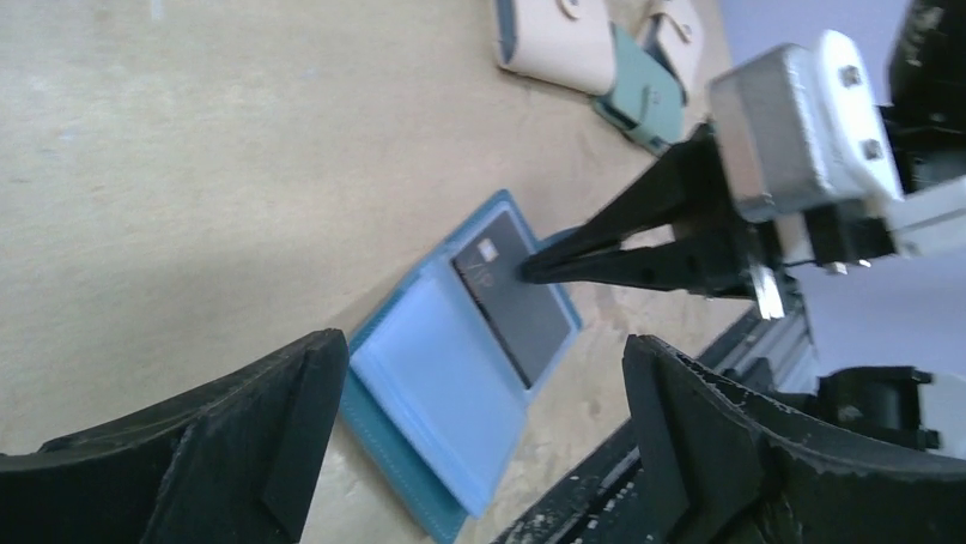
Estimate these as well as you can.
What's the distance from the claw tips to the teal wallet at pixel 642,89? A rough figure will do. 13 in.
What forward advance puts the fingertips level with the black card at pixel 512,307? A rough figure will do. 3 in.
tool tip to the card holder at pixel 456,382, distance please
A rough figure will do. 4 in.
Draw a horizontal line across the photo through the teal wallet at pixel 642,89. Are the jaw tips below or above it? Below.
